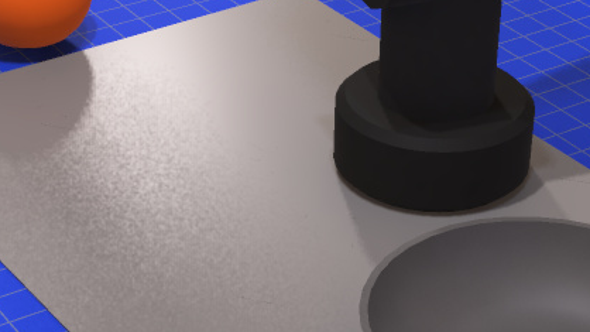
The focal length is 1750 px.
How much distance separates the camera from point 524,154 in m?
0.733

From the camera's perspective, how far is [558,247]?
665 millimetres

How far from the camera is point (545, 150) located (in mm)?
772

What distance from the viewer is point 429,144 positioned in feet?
2.325

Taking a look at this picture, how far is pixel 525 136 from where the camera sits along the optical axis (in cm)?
72.8

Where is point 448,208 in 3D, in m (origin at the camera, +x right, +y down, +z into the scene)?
(0.063, 0.017, 0.722)

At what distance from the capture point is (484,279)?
0.662 meters

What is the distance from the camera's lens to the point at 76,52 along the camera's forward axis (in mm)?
846

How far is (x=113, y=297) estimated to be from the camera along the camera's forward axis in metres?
0.671

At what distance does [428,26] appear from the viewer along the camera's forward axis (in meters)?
0.700
